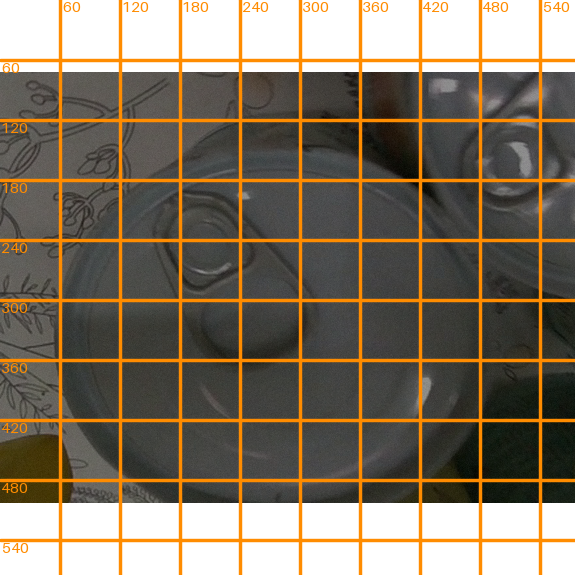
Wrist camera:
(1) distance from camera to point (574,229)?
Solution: I'd estimate 79 mm.
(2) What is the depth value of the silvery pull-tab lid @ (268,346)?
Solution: It's roughly 87 mm from the lens.
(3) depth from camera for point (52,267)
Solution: Maybe 146 mm.
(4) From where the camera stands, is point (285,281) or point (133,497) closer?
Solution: I'd say point (285,281).
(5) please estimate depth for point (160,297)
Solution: Its depth is about 83 mm.
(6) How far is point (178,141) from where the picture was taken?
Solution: Depth: 133 mm.
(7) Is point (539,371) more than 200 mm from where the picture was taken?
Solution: no
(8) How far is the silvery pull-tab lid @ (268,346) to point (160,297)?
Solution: Best guess: 20 mm.
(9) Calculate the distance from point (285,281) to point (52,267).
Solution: Roughly 92 mm.
